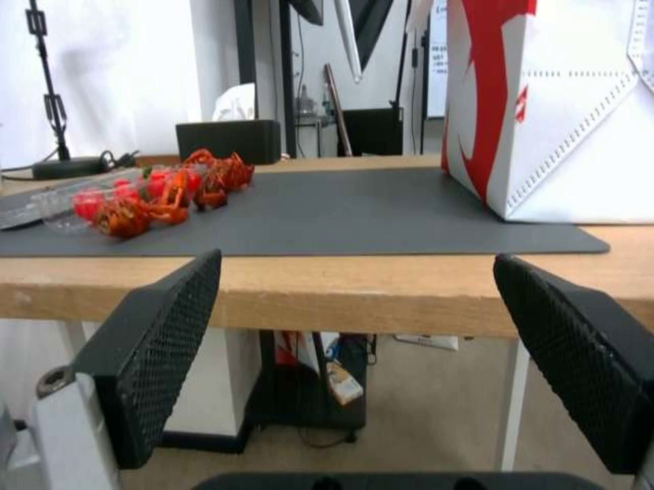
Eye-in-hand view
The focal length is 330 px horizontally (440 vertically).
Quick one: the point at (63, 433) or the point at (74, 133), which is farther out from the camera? point at (74, 133)
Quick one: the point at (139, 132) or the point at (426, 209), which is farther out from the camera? point at (139, 132)
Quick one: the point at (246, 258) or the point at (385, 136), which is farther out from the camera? point at (385, 136)
